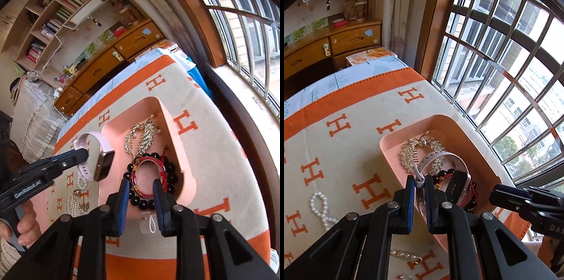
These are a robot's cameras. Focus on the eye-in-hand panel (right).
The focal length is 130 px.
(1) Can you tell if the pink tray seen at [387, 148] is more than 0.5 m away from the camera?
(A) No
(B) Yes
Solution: A
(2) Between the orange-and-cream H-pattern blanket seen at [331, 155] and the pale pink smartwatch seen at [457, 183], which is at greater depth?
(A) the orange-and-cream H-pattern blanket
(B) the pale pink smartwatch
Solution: A
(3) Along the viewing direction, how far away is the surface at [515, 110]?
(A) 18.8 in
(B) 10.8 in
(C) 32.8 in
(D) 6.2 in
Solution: A
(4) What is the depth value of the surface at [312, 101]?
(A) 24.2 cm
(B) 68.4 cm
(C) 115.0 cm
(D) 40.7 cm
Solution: A
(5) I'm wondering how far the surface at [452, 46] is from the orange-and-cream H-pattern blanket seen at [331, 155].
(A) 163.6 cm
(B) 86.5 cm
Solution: B
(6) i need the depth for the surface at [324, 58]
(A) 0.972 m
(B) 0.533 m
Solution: B
